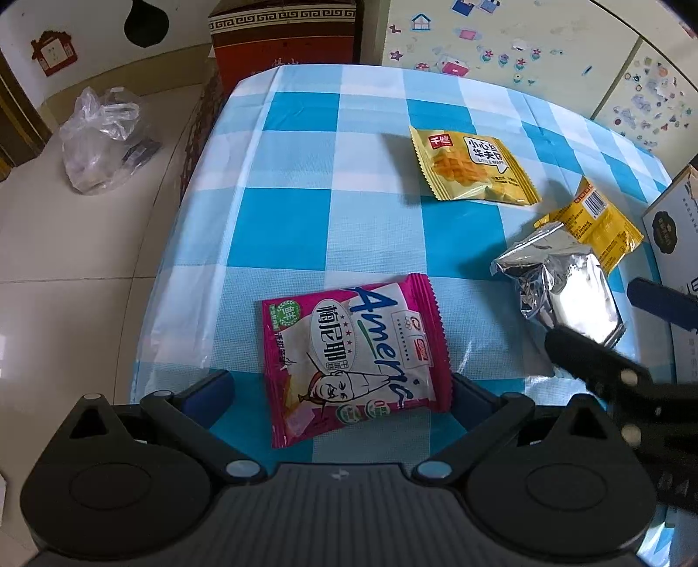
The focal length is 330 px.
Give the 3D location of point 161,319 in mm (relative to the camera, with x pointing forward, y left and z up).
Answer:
(159, 98, -11)

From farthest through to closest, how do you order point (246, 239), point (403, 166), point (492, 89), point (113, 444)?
point (492, 89), point (403, 166), point (246, 239), point (113, 444)

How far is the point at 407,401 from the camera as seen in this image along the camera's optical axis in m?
0.132

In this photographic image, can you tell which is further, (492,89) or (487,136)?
(492,89)

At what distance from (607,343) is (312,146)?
0.219 m

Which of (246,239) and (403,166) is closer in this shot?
(246,239)

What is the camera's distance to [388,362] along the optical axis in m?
0.138

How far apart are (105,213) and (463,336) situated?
65.8 centimetres

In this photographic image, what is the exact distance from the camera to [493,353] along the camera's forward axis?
153 mm

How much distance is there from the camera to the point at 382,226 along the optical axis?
17.9 cm

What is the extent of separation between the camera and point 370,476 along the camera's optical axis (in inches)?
2.38

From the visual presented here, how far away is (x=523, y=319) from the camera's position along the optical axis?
0.526 ft

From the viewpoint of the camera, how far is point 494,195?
0.592ft

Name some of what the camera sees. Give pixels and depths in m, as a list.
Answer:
- pink packet [356, 362]: 0.138 m

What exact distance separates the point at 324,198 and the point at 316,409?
0.390 feet

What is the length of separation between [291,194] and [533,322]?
15.5 centimetres

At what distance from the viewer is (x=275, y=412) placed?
13.7cm

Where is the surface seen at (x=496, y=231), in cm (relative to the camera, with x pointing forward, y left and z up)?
(18.1, -9.6, 4.2)
